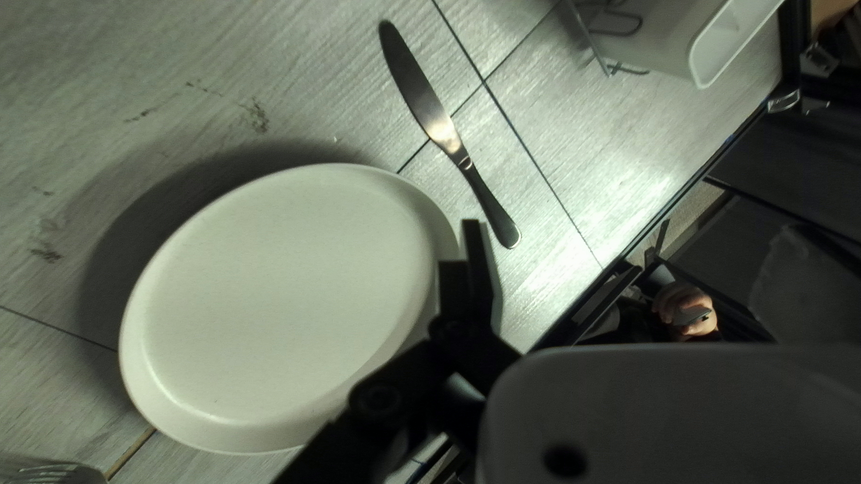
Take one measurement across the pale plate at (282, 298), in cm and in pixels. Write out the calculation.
Actual span ≈ 24.1 cm
Edges: (149, 420), (409, 182)
Apparent span = √((409 − 149)² + (420 − 182)²) = 352 px
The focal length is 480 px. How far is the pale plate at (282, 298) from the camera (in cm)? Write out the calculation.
Distance from the camera = focal length × actual span / apparent span = 480 × 24.1 / 352 = 32.9 cm
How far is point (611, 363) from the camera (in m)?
0.078
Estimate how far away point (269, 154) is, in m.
0.311
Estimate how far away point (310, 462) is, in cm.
8.6
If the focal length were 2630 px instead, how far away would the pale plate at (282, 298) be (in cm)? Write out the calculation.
Distance from the camera = focal length × actual span / apparent span = 2630 × 24.1 / 352 = 180.1 cm
